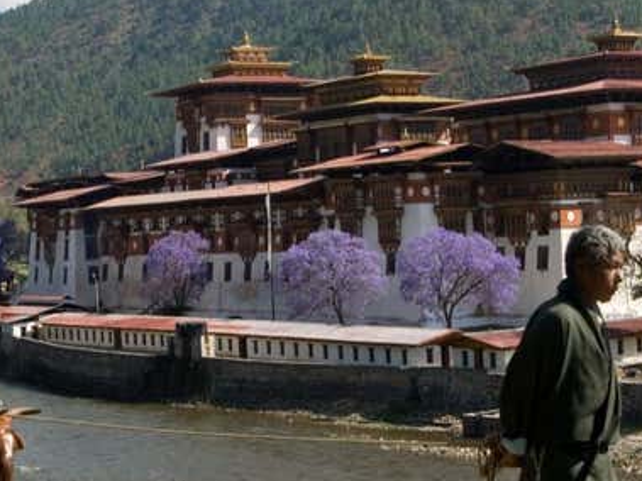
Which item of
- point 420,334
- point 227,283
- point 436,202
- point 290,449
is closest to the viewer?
point 290,449

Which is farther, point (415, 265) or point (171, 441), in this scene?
point (415, 265)

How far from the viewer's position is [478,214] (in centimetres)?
6691

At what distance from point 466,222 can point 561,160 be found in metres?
6.88

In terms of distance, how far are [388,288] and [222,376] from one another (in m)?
10.5

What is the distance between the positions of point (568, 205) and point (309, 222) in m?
16.1

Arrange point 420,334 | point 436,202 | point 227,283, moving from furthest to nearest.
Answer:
point 227,283, point 436,202, point 420,334

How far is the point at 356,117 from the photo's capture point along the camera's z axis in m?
79.9

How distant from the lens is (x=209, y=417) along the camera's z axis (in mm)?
57450

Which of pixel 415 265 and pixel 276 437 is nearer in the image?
pixel 276 437

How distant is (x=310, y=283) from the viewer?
66.9m

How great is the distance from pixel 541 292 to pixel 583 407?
53.6m

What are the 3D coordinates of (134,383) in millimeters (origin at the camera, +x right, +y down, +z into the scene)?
(-7945, 6103, 64422)

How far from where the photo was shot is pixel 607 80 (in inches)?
2859

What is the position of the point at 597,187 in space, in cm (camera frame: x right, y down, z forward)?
(1147, -221, 6322)

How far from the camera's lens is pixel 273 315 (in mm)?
74369

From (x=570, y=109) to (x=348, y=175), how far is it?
1080 cm

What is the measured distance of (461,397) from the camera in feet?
171

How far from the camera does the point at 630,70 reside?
247 ft

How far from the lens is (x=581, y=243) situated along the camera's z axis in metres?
10.4

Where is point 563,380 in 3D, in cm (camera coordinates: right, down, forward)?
(159, 92, 997)

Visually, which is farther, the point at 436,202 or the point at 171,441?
the point at 436,202

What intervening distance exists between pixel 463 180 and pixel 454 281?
6361mm
